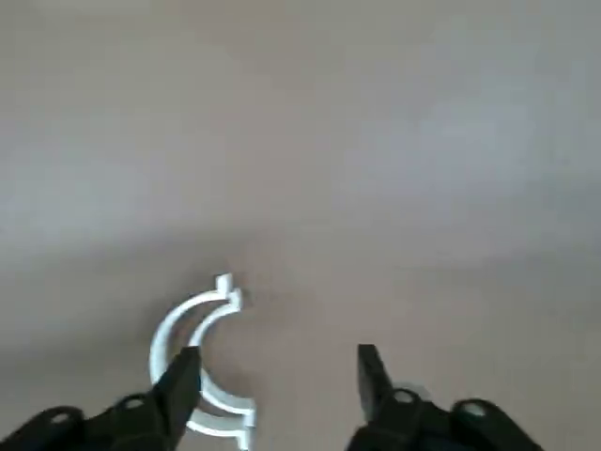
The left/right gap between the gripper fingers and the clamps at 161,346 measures 15.3 cm to the left.
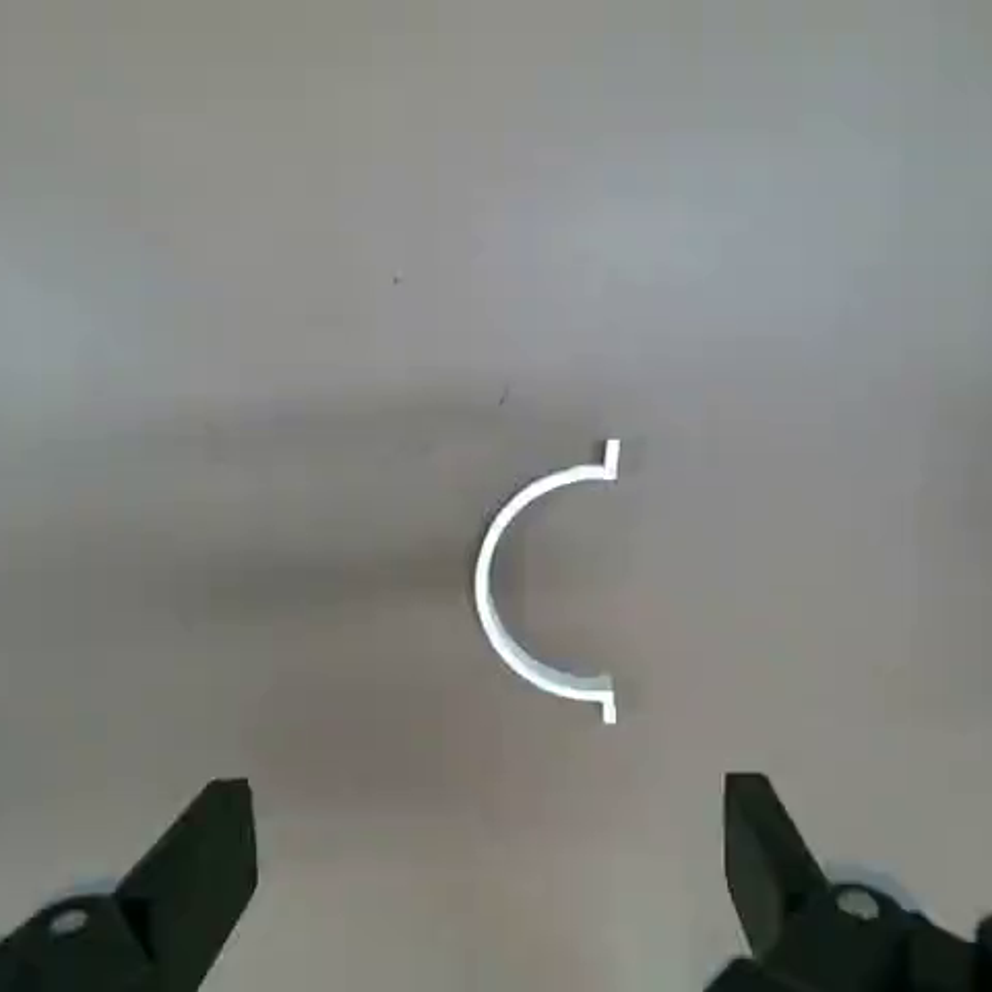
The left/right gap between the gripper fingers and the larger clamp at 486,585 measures 2.9 cm to the left.
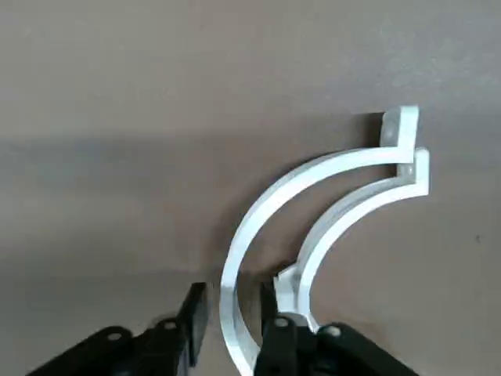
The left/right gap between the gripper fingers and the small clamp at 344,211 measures 5.5 cm to the right.
